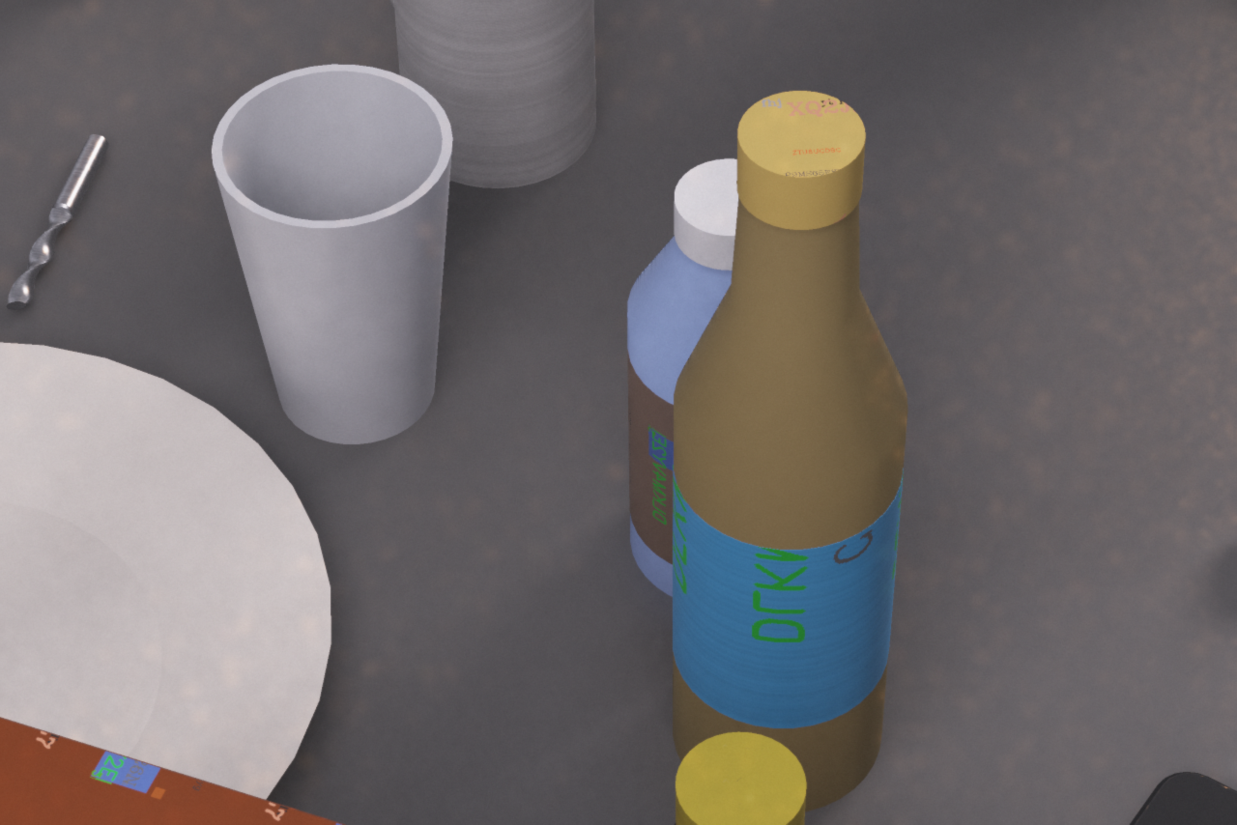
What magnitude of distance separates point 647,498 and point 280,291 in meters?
0.12

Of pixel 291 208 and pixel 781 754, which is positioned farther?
pixel 291 208

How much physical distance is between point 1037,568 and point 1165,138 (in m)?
0.20

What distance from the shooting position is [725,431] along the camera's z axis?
32.15 inches

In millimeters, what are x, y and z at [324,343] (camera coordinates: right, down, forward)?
(-88, -21, 975)

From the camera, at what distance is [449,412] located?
1.02 m

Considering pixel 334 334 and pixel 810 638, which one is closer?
pixel 810 638

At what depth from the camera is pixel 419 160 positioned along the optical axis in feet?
3.23

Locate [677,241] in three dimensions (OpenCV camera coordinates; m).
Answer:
(0.016, -0.047, 0.889)

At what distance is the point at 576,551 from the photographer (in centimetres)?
98.5

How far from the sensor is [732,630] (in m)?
0.86

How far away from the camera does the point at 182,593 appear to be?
0.97 m

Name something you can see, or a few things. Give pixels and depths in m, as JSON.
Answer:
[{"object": "bottle", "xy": [790, 466], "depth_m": 0.814}]

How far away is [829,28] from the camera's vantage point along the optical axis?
1146 millimetres

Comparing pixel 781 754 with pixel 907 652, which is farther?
pixel 907 652

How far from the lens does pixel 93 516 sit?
3.245 ft

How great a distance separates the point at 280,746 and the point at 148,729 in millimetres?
46

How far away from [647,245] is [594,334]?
1.72 inches
